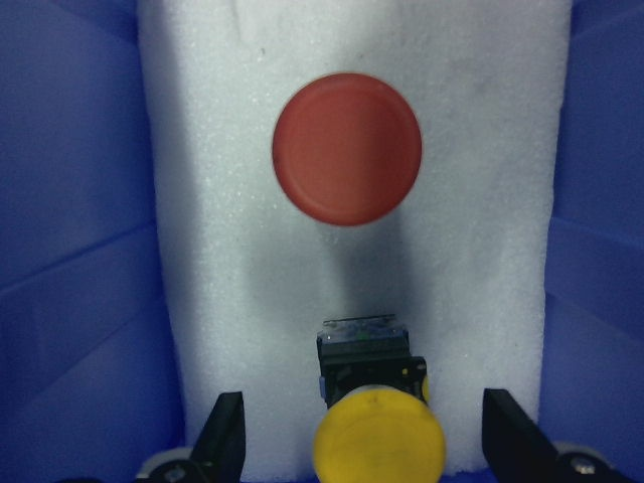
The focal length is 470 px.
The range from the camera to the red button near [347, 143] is 0.12 m.
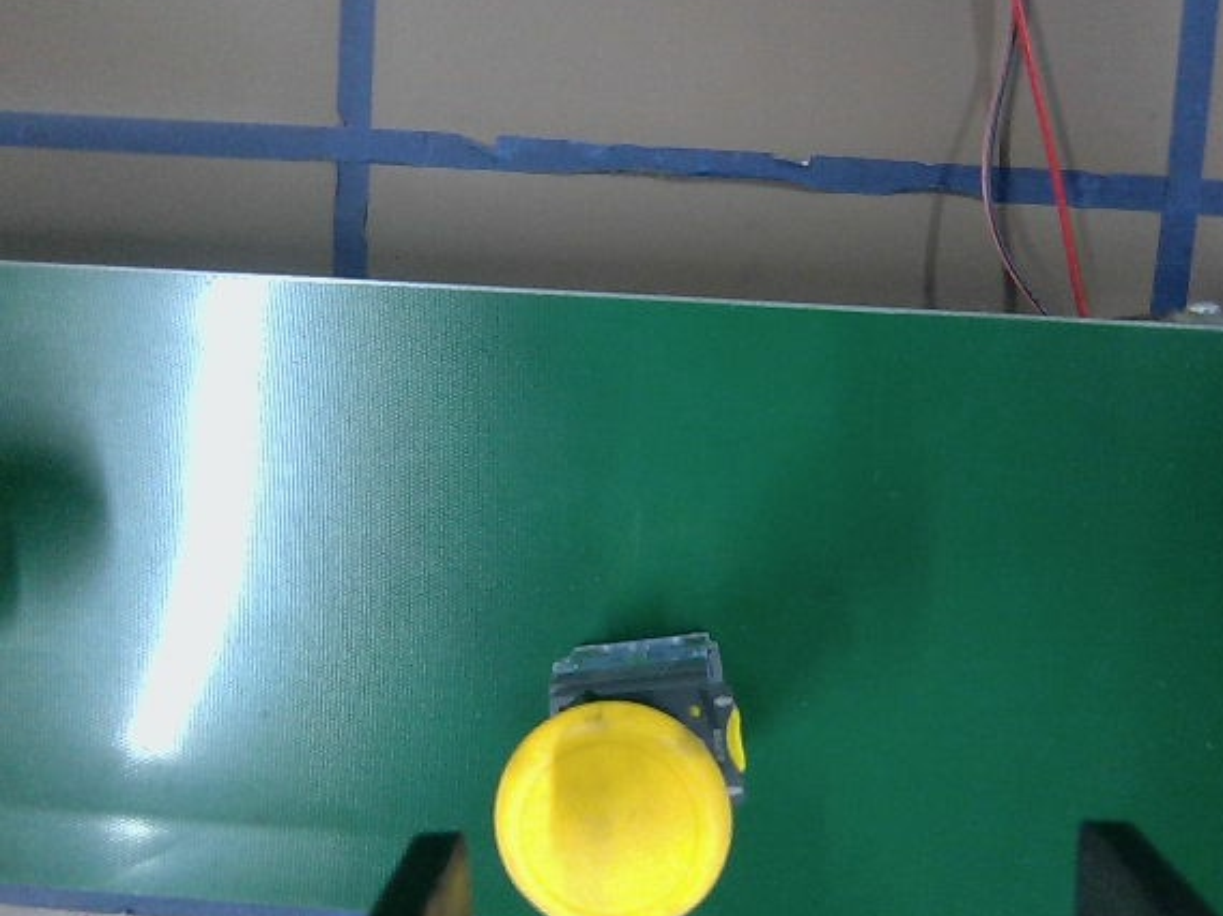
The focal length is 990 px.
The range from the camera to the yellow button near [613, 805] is 0.17 m.
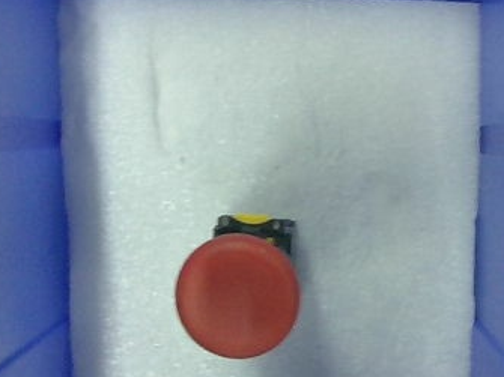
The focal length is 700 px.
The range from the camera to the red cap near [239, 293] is 0.21 m.
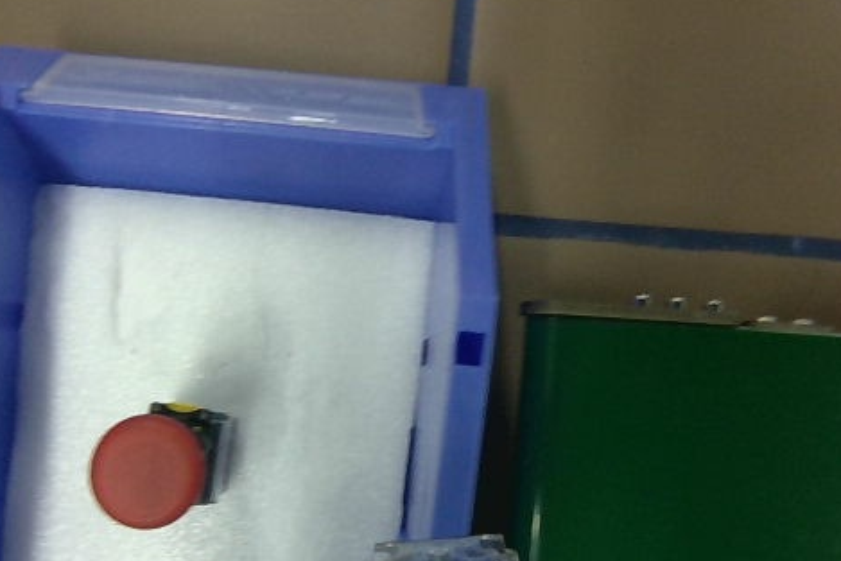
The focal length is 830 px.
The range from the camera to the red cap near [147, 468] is 0.28 m.
